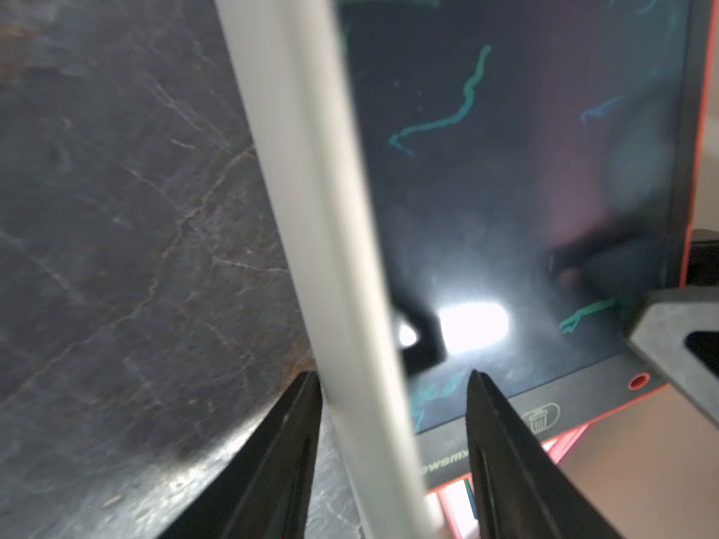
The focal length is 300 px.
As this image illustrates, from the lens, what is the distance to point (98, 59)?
0.076 meters

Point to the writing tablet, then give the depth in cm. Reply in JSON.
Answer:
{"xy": [513, 186], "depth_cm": 8.7}

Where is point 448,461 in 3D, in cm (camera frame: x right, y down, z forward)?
(3.2, 6.3, 10.4)

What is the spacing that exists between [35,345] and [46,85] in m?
0.055

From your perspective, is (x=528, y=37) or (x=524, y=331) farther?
(x=524, y=331)

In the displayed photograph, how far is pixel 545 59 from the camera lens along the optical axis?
0.264ft

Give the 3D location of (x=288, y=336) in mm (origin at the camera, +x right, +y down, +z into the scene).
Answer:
(-22, 20, 99)

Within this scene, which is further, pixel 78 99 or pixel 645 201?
pixel 645 201

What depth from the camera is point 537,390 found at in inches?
4.33

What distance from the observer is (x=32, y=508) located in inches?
3.06

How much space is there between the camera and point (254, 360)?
96 millimetres

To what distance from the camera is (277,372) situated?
0.324 ft

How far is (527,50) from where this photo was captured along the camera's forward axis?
79mm

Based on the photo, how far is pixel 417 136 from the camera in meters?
0.078

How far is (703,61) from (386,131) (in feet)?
0.381

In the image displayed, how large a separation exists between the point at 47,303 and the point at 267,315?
48 mm

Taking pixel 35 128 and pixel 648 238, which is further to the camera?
pixel 648 238

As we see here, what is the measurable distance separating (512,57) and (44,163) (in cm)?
11.7
